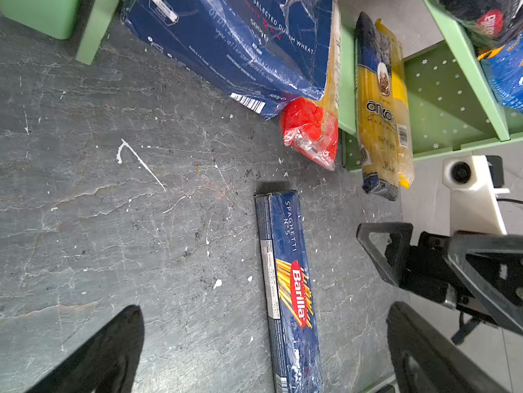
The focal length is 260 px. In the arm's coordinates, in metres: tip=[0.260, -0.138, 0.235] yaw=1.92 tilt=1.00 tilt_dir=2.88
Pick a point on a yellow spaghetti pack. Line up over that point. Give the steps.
Yellow spaghetti pack: at (375, 100)
Where the gripper would land: (109, 281)
Error right in the image ≈ 0.275 m
Error up in the image ≈ 0.223 m
Image right, in the arm's axes = (cos(yaw), sin(yaw)) = (cos(1.92), sin(1.92)) = (-0.342, 0.940)
Image up, in the arm's axes = (-sin(yaw), cos(yaw)) = (-0.940, -0.342)
Move = error right · image right + error up · image up = 0.275 · (-0.342, 0.940) + 0.223 · (-0.940, -0.342) = (-0.304, 0.182) m
Target = tip + move = (0.260, -0.138) + (-0.304, 0.182) = (-0.044, 0.044) m
Length of the move = √((-0.304)² + 0.182²) = 0.354 m
Already lined up (within 0.02 m)? 0.354 ≥ 0.02, so no
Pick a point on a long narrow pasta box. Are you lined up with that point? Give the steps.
Long narrow pasta box: at (292, 320)
Where the gripper would land: (109, 281)
Error right in the image ≈ 0.223 m
Error up in the image ≈ -0.058 m
Image right, in the arm's axes = (cos(yaw), sin(yaw)) = (cos(1.92), sin(1.92)) = (-0.342, 0.940)
Image up, in the arm's axes = (-sin(yaw), cos(yaw)) = (-0.940, -0.342)
Move = error right · image right + error up · image up = 0.223 · (-0.342, 0.940) + (-0.058) · (-0.940, -0.342) = (-0.022, 0.229) m
Target = tip + move = (0.260, -0.138) + (-0.022, 0.229) = (0.238, 0.091) m
Length of the move = √((-0.022)² + 0.229²) = 0.230 m
Lined up (within 0.02 m)? 0.230 ≥ 0.02, so no
